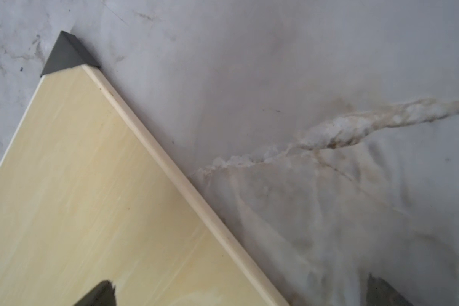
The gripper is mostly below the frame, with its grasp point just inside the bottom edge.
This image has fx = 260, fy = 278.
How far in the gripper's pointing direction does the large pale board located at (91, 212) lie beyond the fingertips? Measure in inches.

Approximately 2.4 in.

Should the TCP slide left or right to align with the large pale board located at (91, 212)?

Left, judging by the image.

